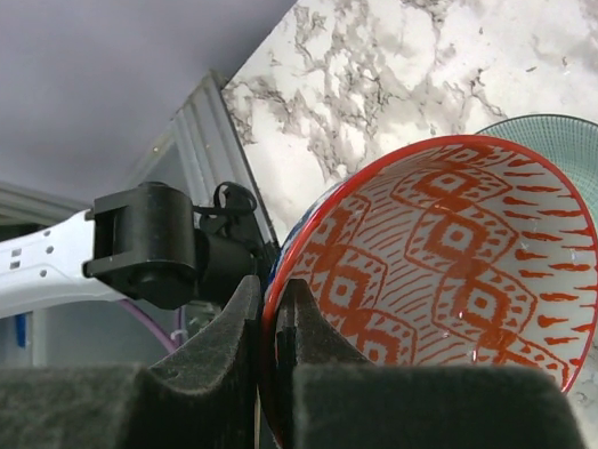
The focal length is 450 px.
Could you work out the distance between the surface at (239, 143) and the surface at (551, 88)? In cm, please.
31.6 cm
how far away is the surface at (551, 88) from the camera in this shot
In cm, please.
28.9 cm
Which is nearer to the camera, would you say: the surface at (113, 339) or the surface at (575, 314)?
the surface at (575, 314)
The surface at (239, 143) is how far from the camera? In cm, please.
50.6 cm
How far is the surface at (129, 187) from where the picture was taken? In cm, please.
66.1 cm
Ranking the surface at (83, 119) and the surface at (298, 21) by distance from the camera, which comes out farther?
the surface at (83, 119)
